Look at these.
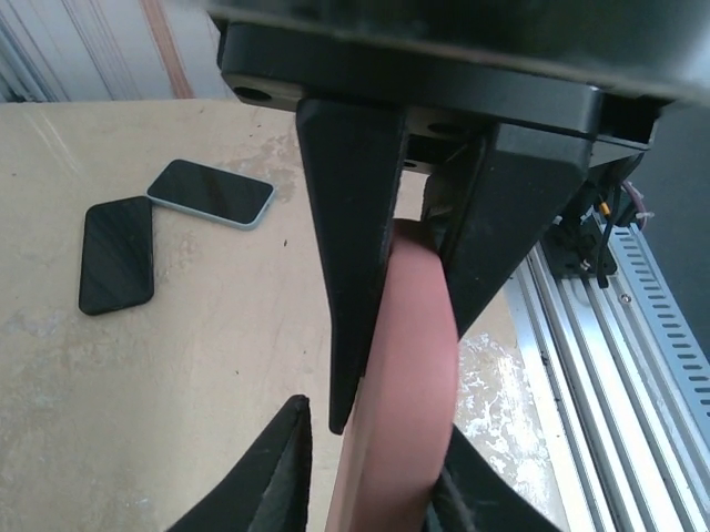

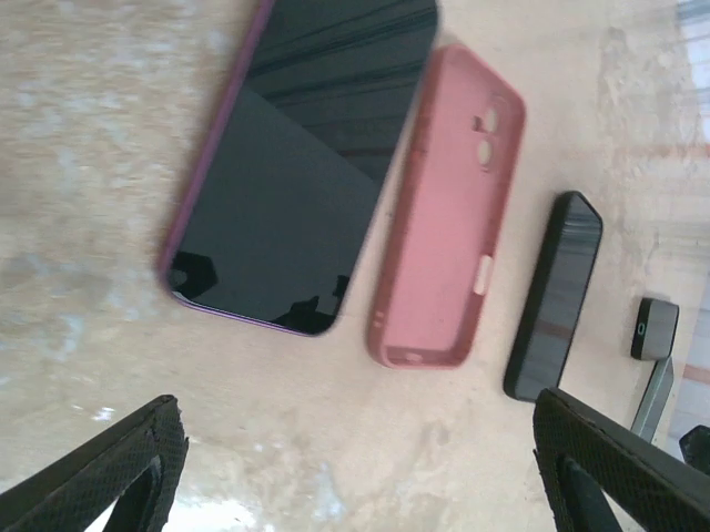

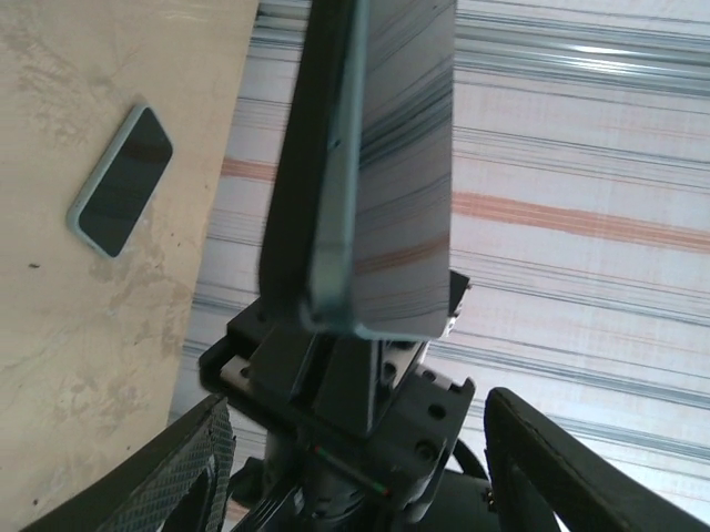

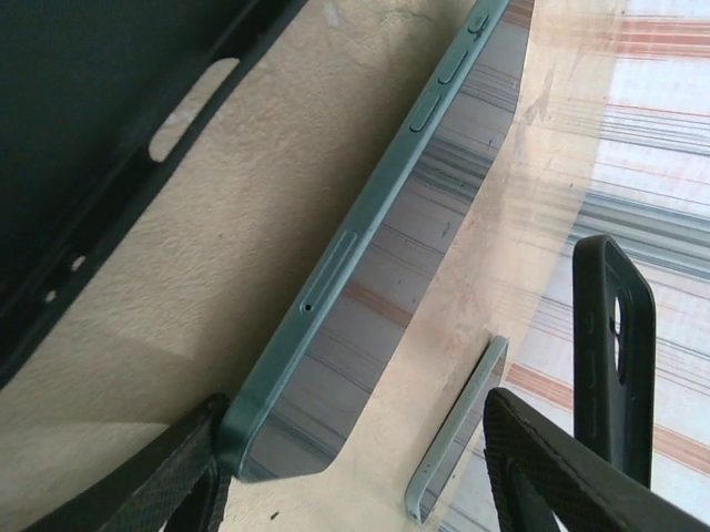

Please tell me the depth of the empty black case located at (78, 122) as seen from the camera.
The empty black case located at (78, 122) lies at roughly 5 cm from the camera.
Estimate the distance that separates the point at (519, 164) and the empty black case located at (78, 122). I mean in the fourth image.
distance from the point at (519, 164) to the empty black case located at (78, 122) is roughly 23 cm
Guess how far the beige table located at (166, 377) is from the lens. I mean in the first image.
In camera coordinates, the beige table located at (166, 377) has a depth of 40 cm.
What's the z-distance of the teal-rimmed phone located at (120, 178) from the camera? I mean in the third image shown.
Seen from the camera, the teal-rimmed phone located at (120, 178) lies at a depth of 41 cm.
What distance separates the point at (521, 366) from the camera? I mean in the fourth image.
The photo places the point at (521, 366) at a depth of 60 cm.
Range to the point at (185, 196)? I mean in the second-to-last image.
The distance from the camera to the point at (185, 196) is 55 cm.
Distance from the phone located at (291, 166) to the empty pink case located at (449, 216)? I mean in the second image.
The straight-line distance between the empty pink case located at (449, 216) and the phone located at (291, 166) is 10 cm.
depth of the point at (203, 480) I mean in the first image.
The point at (203, 480) has a depth from the camera of 35 cm.
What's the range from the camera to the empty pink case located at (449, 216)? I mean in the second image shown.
The estimated depth of the empty pink case located at (449, 216) from the camera is 22 cm.
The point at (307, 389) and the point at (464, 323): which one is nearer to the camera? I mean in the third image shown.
Between the point at (307, 389) and the point at (464, 323), the lens is nearest to the point at (307, 389).
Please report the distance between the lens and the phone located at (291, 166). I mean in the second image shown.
The distance between the camera and the phone located at (291, 166) comes out to 14 cm.
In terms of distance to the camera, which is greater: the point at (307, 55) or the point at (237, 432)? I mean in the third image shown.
Depth comparison of the point at (307, 55) and the point at (237, 432): the farther is the point at (237, 432).
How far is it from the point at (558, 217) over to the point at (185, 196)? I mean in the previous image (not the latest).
Straight-line distance, the point at (558, 217) to the point at (185, 196): 53 cm.
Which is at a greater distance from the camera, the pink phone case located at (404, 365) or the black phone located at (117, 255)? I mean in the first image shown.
Between the pink phone case located at (404, 365) and the black phone located at (117, 255), the greater distance from the camera belongs to the black phone.
